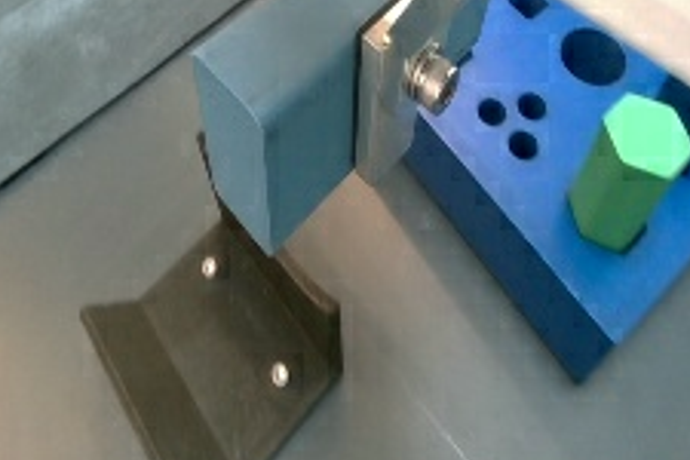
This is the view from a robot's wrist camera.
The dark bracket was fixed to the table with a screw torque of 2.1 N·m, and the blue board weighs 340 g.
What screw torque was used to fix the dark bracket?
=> 2.1 N·m
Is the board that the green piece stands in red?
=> No, the board is blue.
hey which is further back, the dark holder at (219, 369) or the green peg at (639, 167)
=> the dark holder
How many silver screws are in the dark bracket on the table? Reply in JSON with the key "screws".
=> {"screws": 2}
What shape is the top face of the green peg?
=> The top face of the green peg is a hexagon.
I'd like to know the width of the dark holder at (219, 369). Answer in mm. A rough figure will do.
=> 114 mm
